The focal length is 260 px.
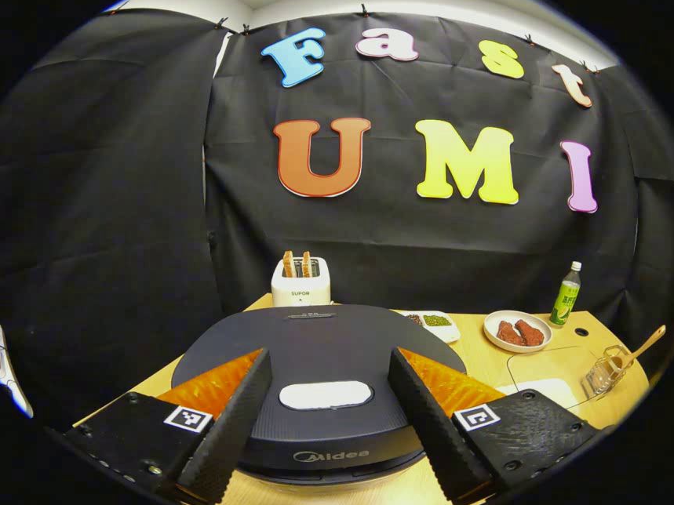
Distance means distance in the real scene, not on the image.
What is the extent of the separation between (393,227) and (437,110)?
1.510 ft

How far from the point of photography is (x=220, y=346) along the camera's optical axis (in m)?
0.167

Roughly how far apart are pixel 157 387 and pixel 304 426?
0.365 meters

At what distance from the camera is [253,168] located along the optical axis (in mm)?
742

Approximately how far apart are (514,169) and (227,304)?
1.156 metres

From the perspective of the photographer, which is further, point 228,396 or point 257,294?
point 257,294

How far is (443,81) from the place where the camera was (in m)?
0.584

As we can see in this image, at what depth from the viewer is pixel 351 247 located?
76.5 cm

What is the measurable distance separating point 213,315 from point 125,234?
0.479 metres

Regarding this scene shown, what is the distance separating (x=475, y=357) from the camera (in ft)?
1.383

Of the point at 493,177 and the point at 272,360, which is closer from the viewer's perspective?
the point at 272,360

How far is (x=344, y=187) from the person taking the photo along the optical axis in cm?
72.9

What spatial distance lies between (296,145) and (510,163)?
0.693 metres

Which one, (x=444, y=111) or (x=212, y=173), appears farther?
(x=212, y=173)

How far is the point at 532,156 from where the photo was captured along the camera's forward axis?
57.8cm

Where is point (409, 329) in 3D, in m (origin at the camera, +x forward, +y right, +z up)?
(0.197, 0.062, -0.075)

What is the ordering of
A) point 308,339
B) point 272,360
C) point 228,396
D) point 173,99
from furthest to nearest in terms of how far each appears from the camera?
point 173,99
point 308,339
point 272,360
point 228,396

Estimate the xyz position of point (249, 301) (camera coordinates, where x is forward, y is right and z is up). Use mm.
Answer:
(868, -324, -206)

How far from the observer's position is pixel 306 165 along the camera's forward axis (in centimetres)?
72.7

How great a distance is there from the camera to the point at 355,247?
0.763 m

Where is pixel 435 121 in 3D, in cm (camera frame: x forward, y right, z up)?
(63.6, 30.9, 46.6)

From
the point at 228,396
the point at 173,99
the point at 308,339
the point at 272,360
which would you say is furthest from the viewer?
the point at 173,99

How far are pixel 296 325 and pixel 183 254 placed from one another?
707 mm
